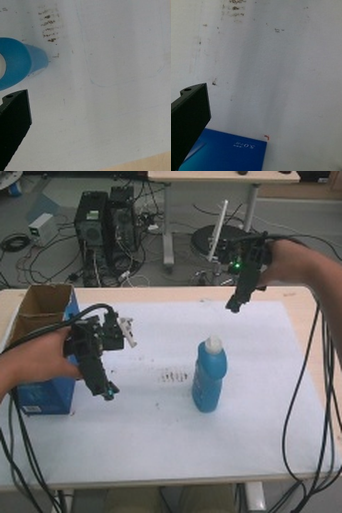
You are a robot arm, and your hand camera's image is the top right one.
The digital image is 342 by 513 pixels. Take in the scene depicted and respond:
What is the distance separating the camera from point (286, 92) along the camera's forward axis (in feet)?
0.87

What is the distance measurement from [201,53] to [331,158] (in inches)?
11.77

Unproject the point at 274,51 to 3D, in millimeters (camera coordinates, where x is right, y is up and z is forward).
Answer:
(30, 59, 263)

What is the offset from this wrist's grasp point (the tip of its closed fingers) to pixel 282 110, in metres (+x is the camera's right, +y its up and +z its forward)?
(0.028, -0.036, 0.158)

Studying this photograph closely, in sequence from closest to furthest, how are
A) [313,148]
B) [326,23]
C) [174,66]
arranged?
[326,23] < [313,148] < [174,66]

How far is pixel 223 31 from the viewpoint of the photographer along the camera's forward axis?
0.898ft

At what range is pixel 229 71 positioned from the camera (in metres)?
0.28

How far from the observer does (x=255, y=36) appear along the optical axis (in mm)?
265

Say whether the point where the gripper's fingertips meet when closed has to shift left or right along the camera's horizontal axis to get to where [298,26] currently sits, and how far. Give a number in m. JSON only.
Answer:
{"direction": "right", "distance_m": 0.051}

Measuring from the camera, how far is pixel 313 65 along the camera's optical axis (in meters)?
0.25

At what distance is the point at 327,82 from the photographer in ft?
0.83

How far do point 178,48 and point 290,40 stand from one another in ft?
0.66

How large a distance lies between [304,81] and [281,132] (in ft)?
0.33

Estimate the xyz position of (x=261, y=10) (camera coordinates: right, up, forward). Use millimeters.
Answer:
(8, 126, 260)

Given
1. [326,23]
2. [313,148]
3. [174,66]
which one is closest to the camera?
[326,23]

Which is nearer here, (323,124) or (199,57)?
(323,124)

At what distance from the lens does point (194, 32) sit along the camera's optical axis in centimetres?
28.2

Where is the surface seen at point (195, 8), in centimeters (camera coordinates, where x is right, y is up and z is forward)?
(-10.6, 13.4, 27.8)

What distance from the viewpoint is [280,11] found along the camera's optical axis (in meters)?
0.26

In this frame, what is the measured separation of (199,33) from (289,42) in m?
0.16

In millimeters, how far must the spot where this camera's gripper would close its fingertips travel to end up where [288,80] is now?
157

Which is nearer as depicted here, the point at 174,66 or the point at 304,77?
the point at 304,77

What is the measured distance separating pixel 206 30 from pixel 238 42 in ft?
0.20

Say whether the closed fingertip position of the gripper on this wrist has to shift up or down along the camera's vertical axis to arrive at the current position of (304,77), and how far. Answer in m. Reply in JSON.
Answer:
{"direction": "up", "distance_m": 0.021}

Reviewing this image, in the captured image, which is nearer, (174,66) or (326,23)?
(326,23)

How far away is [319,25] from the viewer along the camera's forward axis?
9.71 inches

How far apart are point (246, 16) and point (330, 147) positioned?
27.0 centimetres
